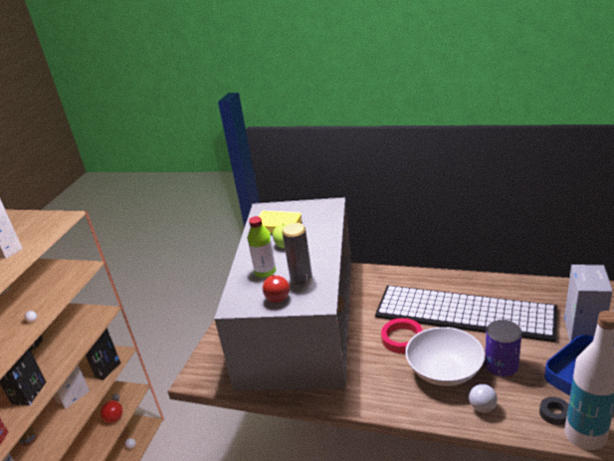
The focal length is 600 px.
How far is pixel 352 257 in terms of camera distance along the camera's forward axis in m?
1.926

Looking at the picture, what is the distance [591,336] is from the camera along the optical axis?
1.349m

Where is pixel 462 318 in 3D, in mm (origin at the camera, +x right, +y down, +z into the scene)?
(387, 219, 1484)

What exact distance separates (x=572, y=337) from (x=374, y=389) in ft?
1.550

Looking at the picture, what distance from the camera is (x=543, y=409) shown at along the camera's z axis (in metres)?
1.209

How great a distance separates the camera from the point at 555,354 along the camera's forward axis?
1312 mm

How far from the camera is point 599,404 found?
1.073 metres

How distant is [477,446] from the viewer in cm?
119.7

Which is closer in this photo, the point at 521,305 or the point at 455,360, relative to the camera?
the point at 455,360

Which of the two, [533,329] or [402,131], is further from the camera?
[402,131]

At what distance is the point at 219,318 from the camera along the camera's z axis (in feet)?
4.173

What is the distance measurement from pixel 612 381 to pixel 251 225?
0.770 metres

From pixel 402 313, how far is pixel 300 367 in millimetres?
341

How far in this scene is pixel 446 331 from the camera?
1400mm

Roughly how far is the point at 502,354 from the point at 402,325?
0.905 ft

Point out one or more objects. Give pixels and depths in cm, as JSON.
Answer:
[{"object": "bowl", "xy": [445, 355], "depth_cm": 139.1}, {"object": "keyboard", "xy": [468, 312], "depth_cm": 149.6}, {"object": "bottle", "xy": [594, 387], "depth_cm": 105.6}, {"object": "can", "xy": [503, 347], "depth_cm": 127.5}]

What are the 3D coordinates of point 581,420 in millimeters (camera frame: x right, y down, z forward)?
(514, 356, 1110)
